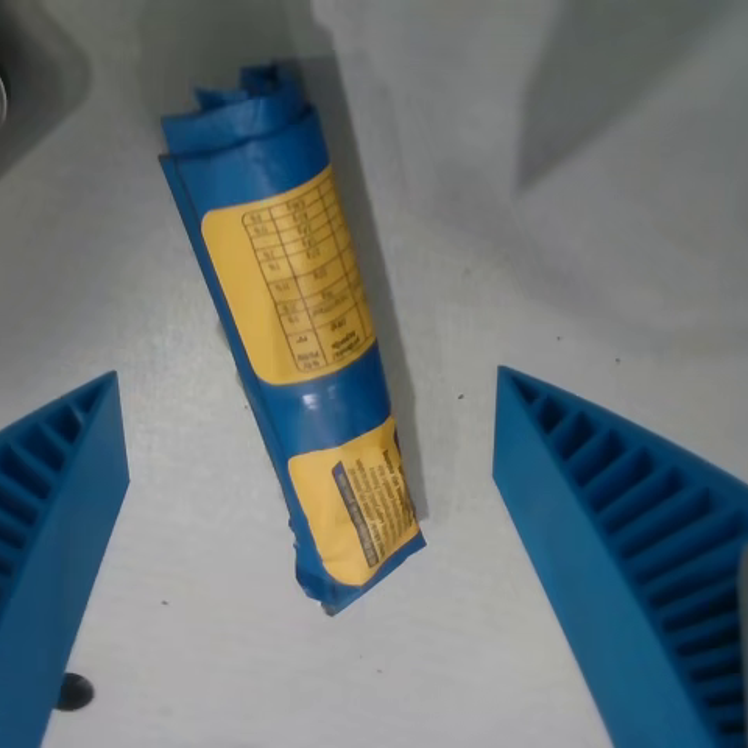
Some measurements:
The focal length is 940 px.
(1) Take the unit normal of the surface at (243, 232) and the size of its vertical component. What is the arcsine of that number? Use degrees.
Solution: 73
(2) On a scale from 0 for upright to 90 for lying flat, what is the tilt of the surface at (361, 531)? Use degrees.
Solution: 81
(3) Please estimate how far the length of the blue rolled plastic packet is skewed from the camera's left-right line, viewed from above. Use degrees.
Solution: 77
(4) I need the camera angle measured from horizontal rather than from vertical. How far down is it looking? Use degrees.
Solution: 63
